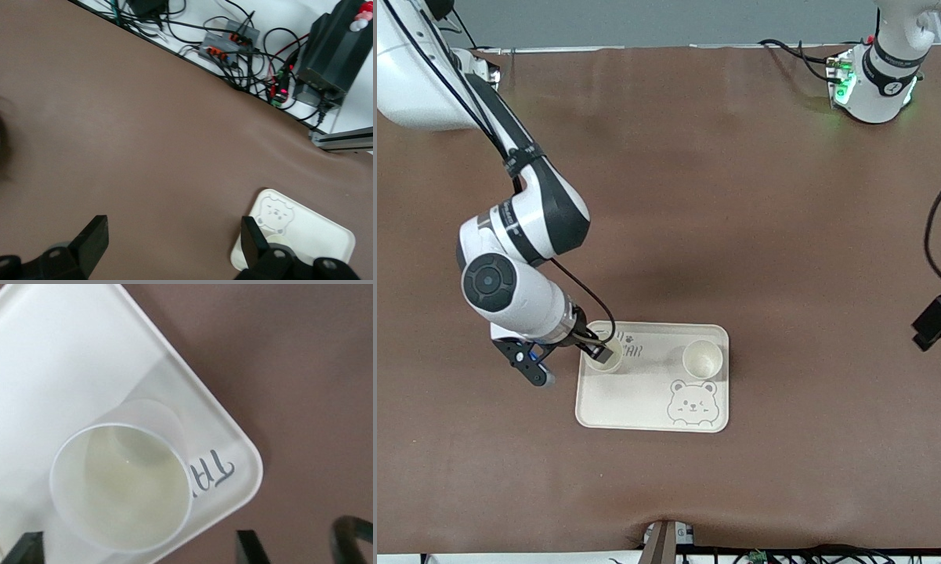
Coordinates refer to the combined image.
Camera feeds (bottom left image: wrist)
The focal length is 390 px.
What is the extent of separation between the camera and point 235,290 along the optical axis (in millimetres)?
252

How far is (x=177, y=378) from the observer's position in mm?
269

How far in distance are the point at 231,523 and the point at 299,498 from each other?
54mm

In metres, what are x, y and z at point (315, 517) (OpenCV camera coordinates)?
(0.096, 0.070, 0.302)

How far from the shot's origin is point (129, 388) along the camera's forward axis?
27.4 cm

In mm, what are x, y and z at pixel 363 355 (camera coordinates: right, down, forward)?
(116, -46, 261)

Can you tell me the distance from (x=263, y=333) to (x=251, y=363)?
0.85 inches

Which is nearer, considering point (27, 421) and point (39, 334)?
point (39, 334)

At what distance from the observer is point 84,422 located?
28.5cm

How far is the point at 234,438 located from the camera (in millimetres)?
281

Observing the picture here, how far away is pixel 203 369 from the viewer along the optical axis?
0.270 meters

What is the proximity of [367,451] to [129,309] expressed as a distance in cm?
19.2

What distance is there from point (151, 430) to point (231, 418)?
82 mm

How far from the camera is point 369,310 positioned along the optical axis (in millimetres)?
251

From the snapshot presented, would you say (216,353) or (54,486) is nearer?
(54,486)

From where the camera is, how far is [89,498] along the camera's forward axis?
0.242 metres

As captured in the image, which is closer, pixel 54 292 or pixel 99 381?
pixel 54 292
